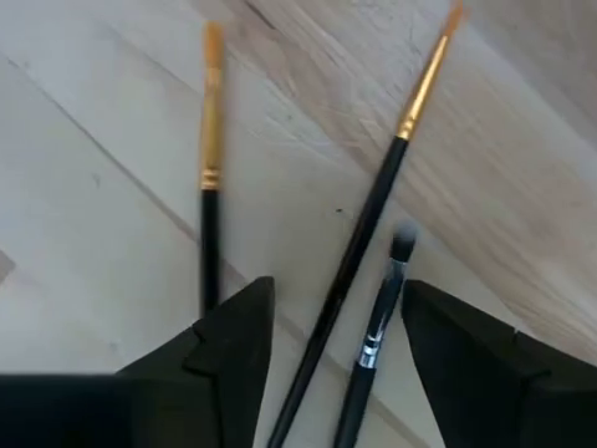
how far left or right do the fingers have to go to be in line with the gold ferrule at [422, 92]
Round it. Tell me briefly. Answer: Close to 0.02 metres to the right.
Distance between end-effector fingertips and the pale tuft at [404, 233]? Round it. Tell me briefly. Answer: Close to 0.02 metres.
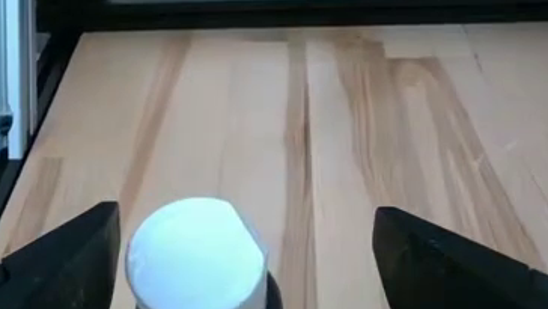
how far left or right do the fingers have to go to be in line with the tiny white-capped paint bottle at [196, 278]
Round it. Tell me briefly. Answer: Close to 0.01 metres to the left.
